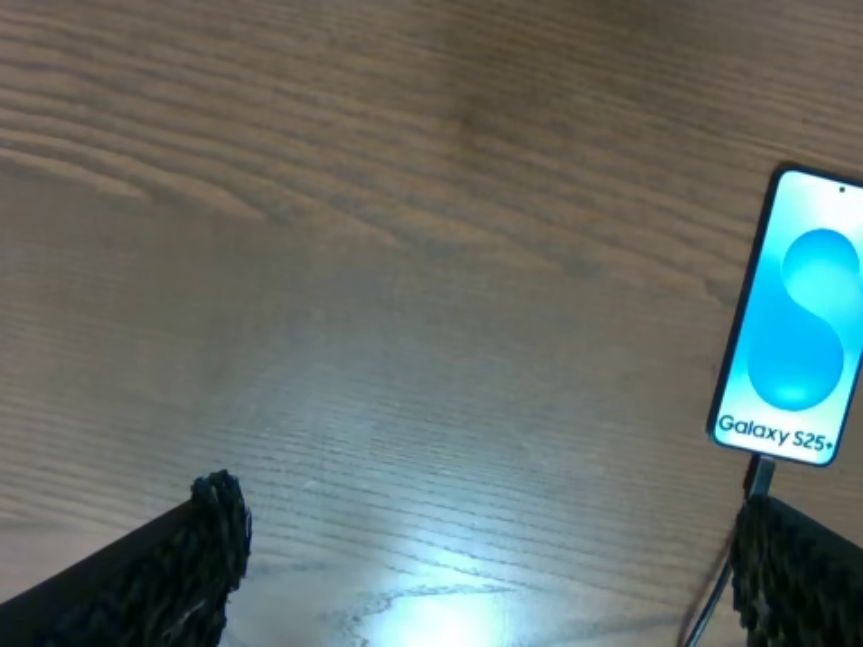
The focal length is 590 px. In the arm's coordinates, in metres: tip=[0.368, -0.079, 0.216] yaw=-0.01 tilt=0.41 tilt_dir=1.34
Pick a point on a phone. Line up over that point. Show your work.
Phone: pixel (831, 216)
Going straight down, the gripper lands at: (450, 363)
Offset right in the image: about 0.206 m
Offset up in the image: about 0.081 m
Image right, in the arm's axes = (cos(yaw), sin(yaw)) = (cos(-0.01), sin(-0.01)) = (1.000, -0.010)
Image up, in the arm's axes = (-sin(yaw), cos(yaw)) = (0.010, 1.000)
Move = offset right * image right + offset up * image up = 0.206 * (1.000, -0.010) + 0.081 * (0.010, 1.000) = (0.207, 0.079) m
New position = tip + move = (0.368, -0.079) + (0.207, 0.079) = (0.575, 0.000) m
Length of the move = sqrt(0.207^2 + 0.079^2) = 0.222 m
Lined up before moving (within 0.02 m)? 0.222 >= 0.02, so no
